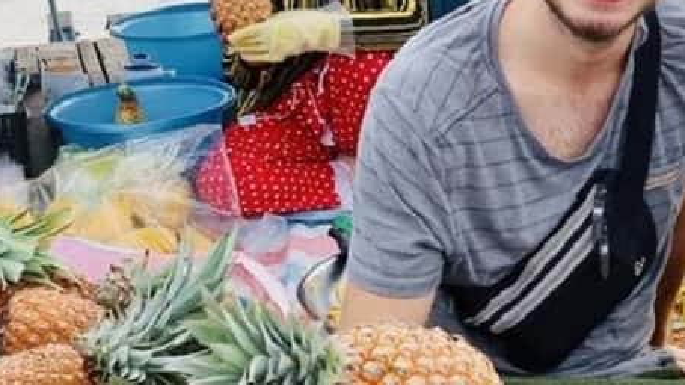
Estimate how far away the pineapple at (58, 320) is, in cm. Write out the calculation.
Edge pixels: (1, 326), (103, 310)
Actual span ≈ 25.0 cm
Span in pixels = √((103 − 1)² + (326 − 310)²) = 103 px
Focal length ≈ 1230 px
Depth = focal length × actual span / span in pixels = 1230 × 25.0 / 103 = 298.5 cm
